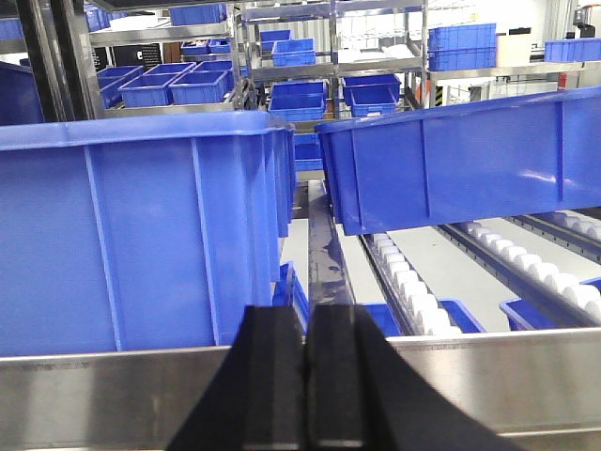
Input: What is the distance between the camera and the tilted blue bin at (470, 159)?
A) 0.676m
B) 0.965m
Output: A)
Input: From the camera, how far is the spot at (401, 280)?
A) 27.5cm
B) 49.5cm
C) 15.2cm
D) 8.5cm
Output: B)
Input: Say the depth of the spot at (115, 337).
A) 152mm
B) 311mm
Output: B)
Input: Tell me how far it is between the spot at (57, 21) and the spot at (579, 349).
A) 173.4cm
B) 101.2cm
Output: B)
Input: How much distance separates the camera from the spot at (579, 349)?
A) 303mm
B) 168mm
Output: A)
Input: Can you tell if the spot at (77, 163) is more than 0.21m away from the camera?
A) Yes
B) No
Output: A)
